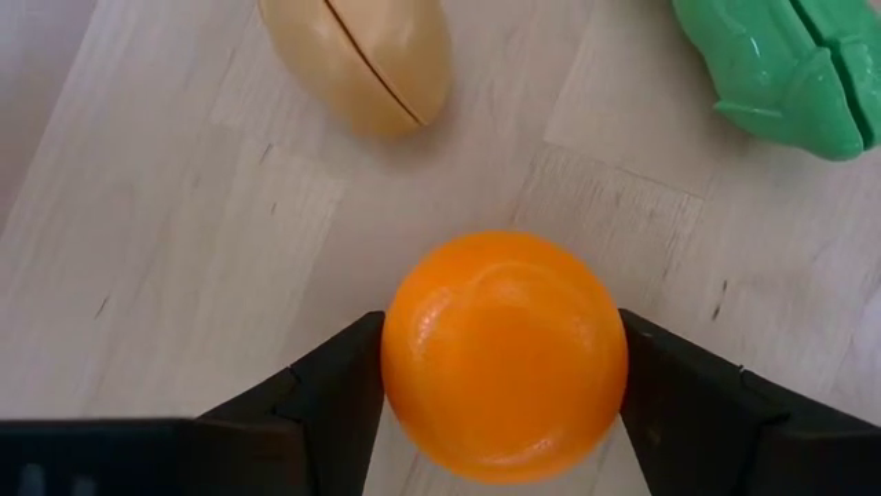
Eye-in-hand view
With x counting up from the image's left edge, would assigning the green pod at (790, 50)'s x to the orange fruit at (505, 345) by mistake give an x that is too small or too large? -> too large
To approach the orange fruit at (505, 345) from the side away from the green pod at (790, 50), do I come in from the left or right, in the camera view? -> left
